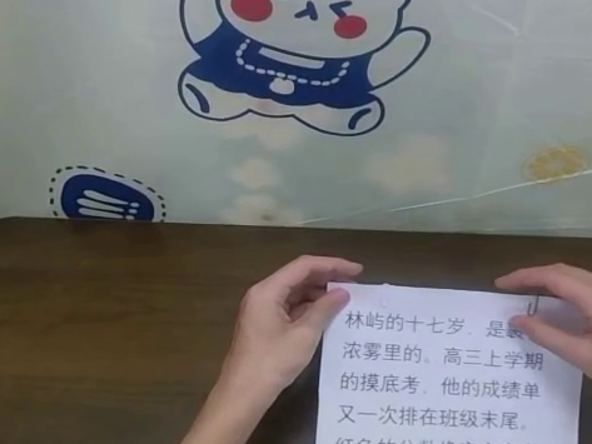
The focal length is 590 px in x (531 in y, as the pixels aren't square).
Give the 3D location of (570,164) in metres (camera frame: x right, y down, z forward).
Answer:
(0.261, -0.060, 0.531)

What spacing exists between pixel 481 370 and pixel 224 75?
0.34 meters

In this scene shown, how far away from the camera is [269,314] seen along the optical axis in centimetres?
42.2

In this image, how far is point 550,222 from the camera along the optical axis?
0.62m

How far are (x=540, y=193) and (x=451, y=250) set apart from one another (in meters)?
0.14

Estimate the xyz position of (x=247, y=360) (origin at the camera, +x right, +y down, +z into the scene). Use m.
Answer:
(-0.032, 0.104, 0.409)

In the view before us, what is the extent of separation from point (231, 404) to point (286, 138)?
0.873ft

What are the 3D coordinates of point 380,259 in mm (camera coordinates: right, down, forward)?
(97, 47, 672)

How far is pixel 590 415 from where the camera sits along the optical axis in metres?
0.48

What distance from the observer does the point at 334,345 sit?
1.546ft

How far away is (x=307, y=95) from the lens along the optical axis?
494mm

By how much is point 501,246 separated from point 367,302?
0.27m

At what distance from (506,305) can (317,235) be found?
28.5cm

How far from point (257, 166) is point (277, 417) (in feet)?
0.86

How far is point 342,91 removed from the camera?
19.17 inches

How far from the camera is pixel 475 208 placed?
0.61m

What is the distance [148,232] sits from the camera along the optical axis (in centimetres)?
70.6

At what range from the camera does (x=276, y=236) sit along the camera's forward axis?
0.70 meters
